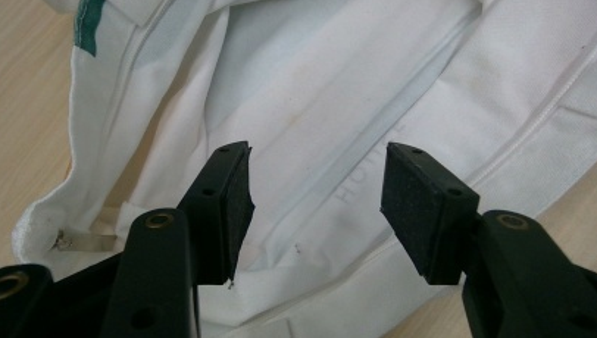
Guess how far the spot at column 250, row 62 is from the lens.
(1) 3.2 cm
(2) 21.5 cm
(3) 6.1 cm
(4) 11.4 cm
2
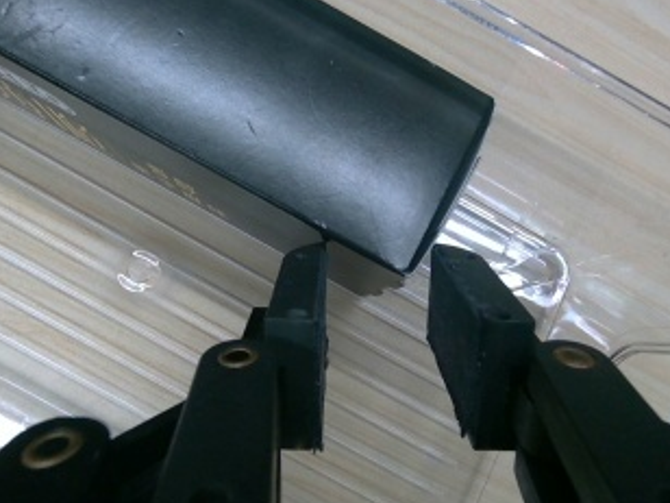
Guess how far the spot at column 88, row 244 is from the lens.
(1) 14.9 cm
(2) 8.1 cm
1
